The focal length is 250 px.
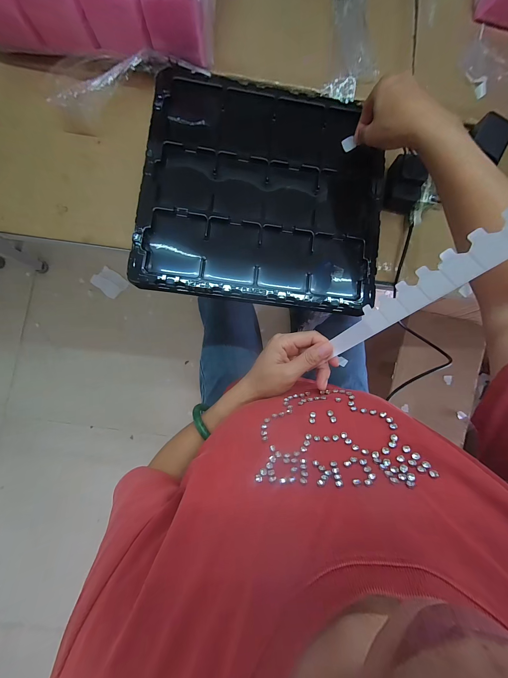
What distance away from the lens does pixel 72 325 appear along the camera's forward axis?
1.090 meters

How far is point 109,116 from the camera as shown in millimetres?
393

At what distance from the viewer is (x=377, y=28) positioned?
1.457ft

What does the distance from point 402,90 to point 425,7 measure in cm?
36.0

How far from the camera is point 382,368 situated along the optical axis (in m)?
0.764

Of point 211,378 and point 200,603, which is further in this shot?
point 211,378

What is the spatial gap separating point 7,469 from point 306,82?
5.135ft

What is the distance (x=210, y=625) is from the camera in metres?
0.151

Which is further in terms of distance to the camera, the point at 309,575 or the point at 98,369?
the point at 98,369

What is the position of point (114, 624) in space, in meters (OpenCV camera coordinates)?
(-0.086, 0.176, 0.155)

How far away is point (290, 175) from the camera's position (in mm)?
397

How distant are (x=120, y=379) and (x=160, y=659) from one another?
1.107 metres

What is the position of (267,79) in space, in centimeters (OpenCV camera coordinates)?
(2.3, -44.2, 42.7)

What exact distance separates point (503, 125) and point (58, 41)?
70.9 centimetres

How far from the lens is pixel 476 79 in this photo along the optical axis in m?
0.449

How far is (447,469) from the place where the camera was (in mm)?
206

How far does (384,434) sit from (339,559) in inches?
5.08

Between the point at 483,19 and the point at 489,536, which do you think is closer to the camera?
the point at 489,536

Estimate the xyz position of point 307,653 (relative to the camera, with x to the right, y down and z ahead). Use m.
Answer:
(0.027, 0.162, 0.129)

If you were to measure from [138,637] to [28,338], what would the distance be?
1254 mm

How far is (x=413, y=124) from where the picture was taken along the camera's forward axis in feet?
0.956

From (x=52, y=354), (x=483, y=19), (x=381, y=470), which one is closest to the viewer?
(x=381, y=470)

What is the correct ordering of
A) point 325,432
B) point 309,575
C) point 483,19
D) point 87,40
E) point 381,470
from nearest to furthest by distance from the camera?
1. point 309,575
2. point 381,470
3. point 325,432
4. point 87,40
5. point 483,19
